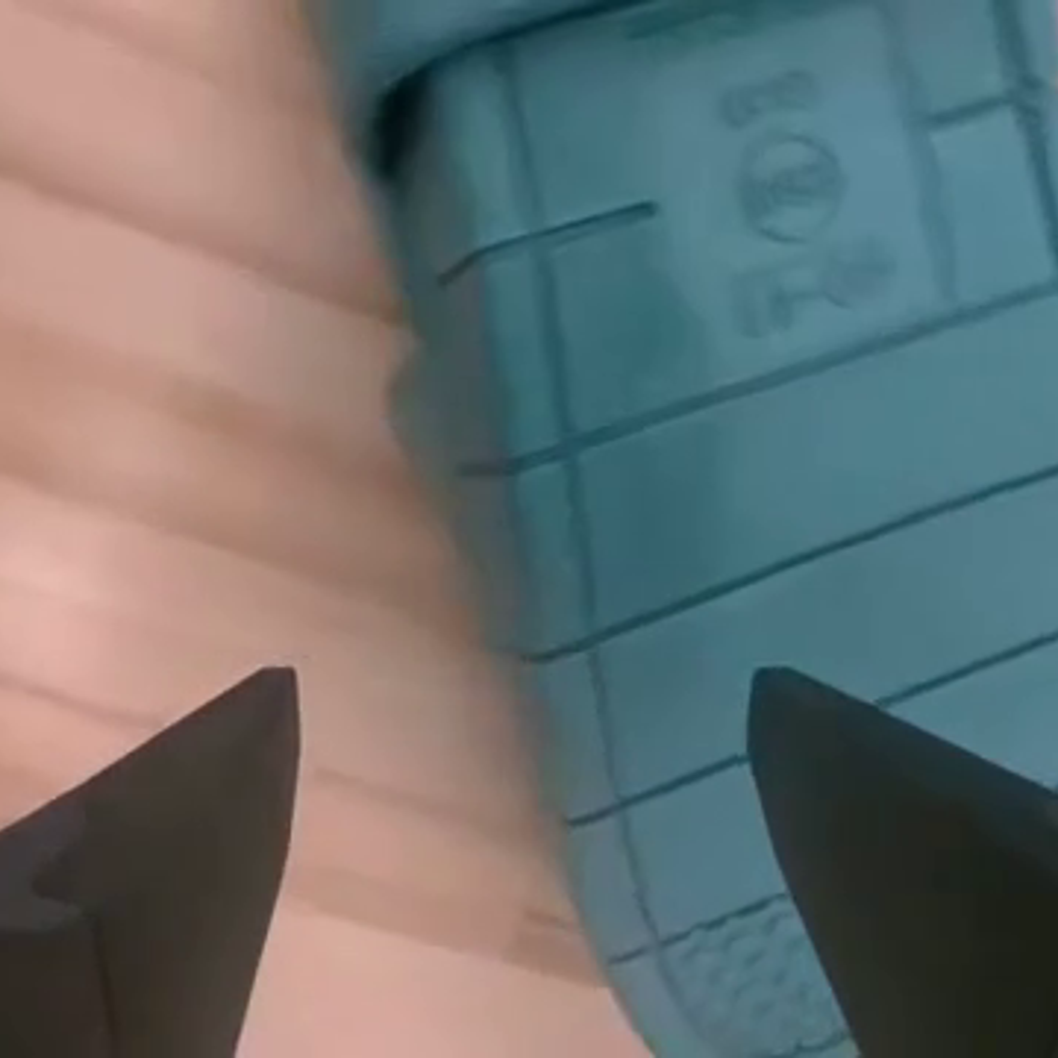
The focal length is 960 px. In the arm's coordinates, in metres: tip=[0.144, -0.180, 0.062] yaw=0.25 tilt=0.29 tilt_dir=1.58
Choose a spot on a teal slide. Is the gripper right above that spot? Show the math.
Teal slide: at (780, 424)
Going straight down, the gripper lands at: (517, 656)
Error right in the image ≈ 0.035 m
Error up in the image ≈ 0.032 m
Image right, in the arm's axes = (cos(yaw), sin(yaw)) = (cos(0.25), sin(0.25)) = (0.969, 0.247)
Image up, in the arm's axes = (-sin(yaw), cos(yaw)) = (-0.247, 0.969)
Move = error right * image right + error up * image up = 0.035 * (0.969, 0.247) + 0.032 * (-0.247, 0.969) = (0.026, 0.040) m
New position = tip + move = (0.144, -0.180) + (0.026, 0.040) = (0.170, -0.140) m
Length of the move = sqrt(0.026^2 + 0.040^2) = 0.048 m
Lined up (within 0.02 m)? 0.048 >= 0.02, so no
